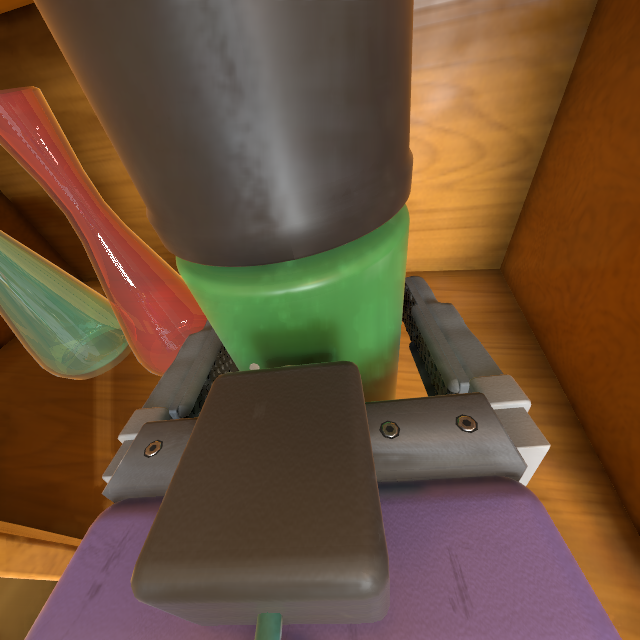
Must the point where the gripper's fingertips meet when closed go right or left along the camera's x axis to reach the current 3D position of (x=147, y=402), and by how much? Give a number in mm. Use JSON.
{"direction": "left", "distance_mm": 62}

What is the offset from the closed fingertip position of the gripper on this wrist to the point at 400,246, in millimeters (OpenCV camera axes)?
(22, -14, -85)

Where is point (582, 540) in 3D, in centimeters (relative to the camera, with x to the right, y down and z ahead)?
(15.7, 13.2, 16.3)

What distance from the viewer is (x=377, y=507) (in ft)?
0.115

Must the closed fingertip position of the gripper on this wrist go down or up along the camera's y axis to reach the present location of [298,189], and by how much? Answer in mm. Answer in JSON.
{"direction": "up", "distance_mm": 18}

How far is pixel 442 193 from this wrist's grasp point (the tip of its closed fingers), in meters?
0.237

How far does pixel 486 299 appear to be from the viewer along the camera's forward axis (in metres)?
0.316

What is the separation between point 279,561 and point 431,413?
48 millimetres

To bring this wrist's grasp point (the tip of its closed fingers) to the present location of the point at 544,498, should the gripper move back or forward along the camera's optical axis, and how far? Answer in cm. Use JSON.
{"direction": "forward", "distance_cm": 2.1}

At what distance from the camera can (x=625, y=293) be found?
0.171m

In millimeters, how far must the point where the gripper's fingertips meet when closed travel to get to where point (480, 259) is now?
288

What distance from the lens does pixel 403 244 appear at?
0.076 meters

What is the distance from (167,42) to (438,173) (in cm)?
31.3

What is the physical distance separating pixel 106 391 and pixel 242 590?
1.178ft

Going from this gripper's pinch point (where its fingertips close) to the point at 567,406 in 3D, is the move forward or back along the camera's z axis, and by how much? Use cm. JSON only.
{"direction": "forward", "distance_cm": 6.0}

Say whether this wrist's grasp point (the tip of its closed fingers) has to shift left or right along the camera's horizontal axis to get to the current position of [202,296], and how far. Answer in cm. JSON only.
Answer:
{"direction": "left", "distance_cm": 3.1}

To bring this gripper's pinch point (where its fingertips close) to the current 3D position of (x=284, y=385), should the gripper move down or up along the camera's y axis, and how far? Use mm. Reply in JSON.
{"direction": "down", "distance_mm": 19}

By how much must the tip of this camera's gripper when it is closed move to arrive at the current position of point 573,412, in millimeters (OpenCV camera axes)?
(200, 79, 56)

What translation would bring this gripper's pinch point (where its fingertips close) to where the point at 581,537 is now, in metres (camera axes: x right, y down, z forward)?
(0.158, 0.137, 0.005)

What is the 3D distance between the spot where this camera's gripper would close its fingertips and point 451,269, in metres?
0.278
